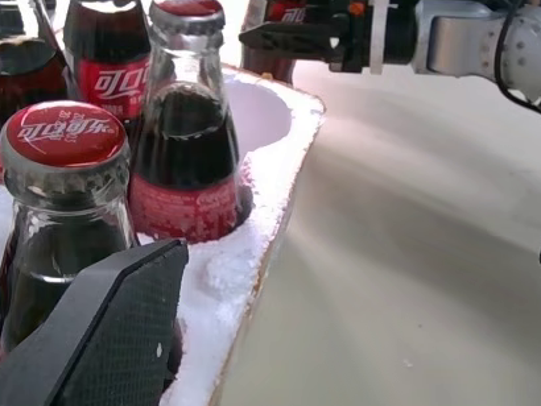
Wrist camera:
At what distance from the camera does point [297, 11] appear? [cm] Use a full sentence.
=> Looking through the camera, point [297, 11] is about 42.0 cm away.
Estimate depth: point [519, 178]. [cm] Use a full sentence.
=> Relative to the camera, point [519, 178] sits at a depth of 47.0 cm.
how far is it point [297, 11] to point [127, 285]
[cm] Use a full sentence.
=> Taking depth into account, point [297, 11] and point [127, 285] are 38.3 cm apart.
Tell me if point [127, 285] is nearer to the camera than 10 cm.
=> Yes
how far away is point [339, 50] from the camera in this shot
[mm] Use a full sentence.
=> Measured from the camera, point [339, 50] is 402 mm away.
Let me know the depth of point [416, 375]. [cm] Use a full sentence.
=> The distance from the camera to point [416, 375] is 29.6 cm.
